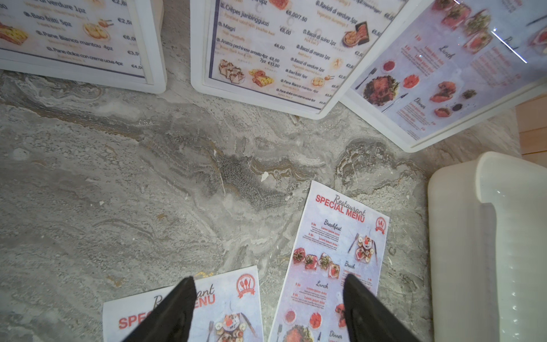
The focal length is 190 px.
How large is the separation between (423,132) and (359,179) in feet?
0.390

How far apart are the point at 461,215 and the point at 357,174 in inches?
5.55

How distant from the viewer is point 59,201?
0.537ft

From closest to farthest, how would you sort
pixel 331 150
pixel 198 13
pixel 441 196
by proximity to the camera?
pixel 198 13 → pixel 331 150 → pixel 441 196

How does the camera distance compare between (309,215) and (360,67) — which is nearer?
(360,67)

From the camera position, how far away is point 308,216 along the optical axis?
23.7 cm

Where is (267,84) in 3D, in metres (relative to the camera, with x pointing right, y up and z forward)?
(-0.002, 0.090, 0.203)

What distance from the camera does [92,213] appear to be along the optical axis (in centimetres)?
17.0

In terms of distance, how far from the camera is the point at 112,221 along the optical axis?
0.571 ft

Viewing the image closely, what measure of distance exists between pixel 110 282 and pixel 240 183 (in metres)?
0.141

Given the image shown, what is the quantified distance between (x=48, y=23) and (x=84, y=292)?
0.195 metres

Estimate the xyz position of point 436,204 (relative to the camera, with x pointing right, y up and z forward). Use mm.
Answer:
(253, -42, 288)

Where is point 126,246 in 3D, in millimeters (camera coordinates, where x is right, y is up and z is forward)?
(-130, -61, 175)

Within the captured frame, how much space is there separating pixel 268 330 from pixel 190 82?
26.7 centimetres

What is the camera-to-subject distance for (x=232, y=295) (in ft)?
0.650

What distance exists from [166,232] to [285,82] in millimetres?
186

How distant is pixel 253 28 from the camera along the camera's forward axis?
0.156 metres

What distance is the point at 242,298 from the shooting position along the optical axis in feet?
0.659

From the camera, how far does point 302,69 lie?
188 mm

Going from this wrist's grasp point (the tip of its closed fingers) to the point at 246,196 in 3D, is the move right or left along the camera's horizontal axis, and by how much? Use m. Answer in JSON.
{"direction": "left", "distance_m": 0.026}

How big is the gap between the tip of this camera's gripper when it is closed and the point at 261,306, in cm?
13.9

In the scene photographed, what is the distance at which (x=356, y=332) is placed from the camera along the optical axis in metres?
0.081

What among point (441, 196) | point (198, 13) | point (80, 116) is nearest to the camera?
point (198, 13)

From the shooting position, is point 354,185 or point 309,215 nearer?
point 309,215

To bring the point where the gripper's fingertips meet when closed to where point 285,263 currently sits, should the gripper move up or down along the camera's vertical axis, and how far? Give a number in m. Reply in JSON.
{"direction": "down", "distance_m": 0.046}

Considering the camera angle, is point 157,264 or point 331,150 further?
point 331,150

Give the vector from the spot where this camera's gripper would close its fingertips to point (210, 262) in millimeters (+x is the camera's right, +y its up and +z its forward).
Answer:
(-60, -34, 101)
